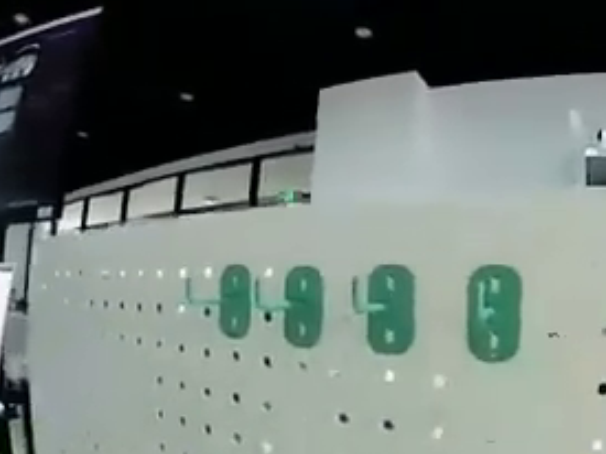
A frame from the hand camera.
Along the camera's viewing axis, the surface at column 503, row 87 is 2.619 meters out.
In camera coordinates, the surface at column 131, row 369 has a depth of 0.338 meters.
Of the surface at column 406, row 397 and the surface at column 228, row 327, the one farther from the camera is the surface at column 228, row 327.
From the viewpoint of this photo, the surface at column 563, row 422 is 0.169 meters away.
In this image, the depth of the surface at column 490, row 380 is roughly 0.191 meters.
